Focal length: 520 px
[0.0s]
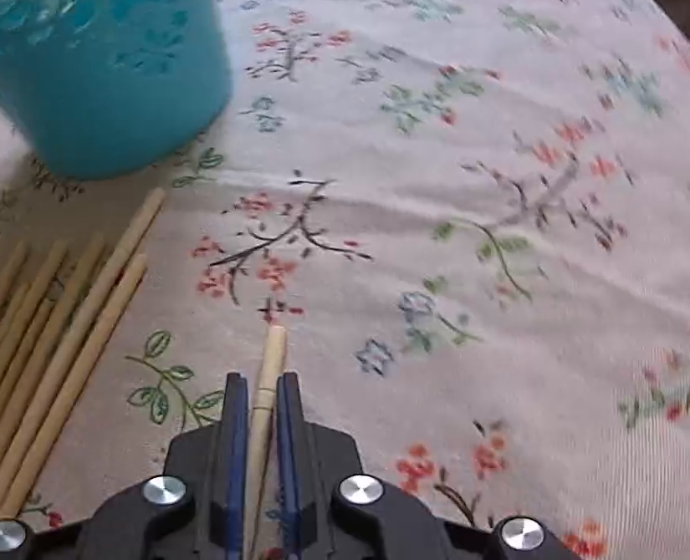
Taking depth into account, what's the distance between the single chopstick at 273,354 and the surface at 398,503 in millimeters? 66
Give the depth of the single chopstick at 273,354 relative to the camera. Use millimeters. 135
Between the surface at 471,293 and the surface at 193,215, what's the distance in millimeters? 95
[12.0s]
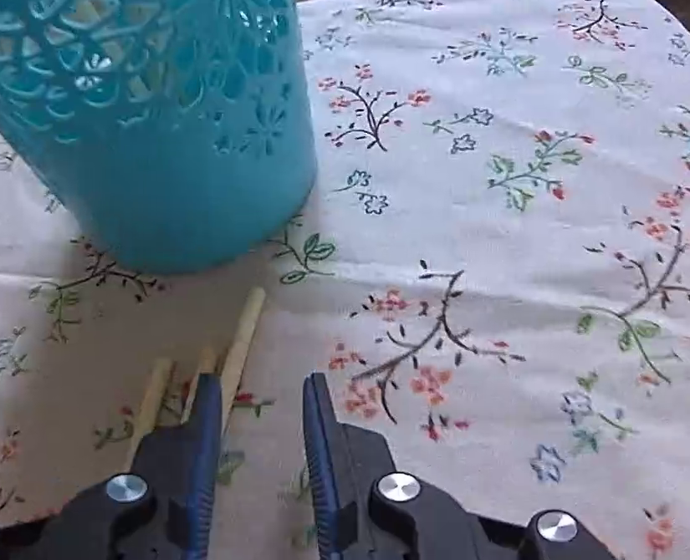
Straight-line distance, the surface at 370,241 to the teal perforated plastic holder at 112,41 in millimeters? 105
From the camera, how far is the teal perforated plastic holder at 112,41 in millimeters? 97
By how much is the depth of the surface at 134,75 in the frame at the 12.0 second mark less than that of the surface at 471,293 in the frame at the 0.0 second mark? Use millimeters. 33
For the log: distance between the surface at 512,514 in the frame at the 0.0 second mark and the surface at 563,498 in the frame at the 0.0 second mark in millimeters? 13
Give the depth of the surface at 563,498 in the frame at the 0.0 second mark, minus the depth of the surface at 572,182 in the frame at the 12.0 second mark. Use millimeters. -72
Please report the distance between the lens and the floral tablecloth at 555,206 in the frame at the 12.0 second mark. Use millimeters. 172
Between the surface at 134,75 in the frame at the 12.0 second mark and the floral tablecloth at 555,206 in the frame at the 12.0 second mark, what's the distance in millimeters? 142
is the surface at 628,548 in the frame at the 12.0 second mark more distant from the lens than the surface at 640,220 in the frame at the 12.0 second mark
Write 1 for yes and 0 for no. 0
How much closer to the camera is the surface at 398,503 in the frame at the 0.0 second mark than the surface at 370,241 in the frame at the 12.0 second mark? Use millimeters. 96
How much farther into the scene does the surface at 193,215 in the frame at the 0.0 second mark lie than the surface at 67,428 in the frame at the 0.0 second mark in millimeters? 41
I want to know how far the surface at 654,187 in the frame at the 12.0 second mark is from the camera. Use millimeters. 169
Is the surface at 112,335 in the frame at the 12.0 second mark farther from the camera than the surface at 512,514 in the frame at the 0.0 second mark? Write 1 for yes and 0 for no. 1
